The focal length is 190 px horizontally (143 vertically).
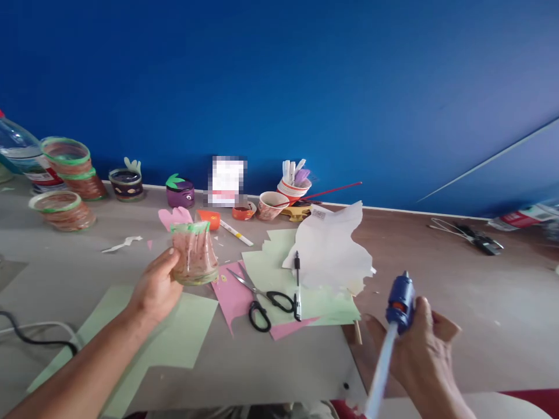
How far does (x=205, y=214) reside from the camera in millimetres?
370

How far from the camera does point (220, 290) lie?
30.9 cm

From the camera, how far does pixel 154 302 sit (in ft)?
0.642

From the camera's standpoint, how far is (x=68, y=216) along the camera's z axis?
9.83 inches

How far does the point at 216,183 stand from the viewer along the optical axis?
0.435 meters

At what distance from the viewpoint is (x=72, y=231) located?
0.285 meters

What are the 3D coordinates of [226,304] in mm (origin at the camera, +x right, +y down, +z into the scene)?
(-87, 208, 293)

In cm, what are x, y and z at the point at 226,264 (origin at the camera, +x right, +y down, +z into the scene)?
(-10.4, 14.4, 35.3)

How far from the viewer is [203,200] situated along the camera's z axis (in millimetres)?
435

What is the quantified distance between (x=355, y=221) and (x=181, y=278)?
42.9cm

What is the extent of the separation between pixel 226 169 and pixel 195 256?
295 mm

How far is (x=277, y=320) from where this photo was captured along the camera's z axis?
1.002 feet

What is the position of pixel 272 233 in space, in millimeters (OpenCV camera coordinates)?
(-19, 77, 457)

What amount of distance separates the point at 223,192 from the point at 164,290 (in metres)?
0.303

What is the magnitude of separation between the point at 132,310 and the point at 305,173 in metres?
0.451

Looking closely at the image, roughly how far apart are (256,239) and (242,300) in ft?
0.536

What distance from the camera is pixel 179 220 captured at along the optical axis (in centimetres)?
27.8
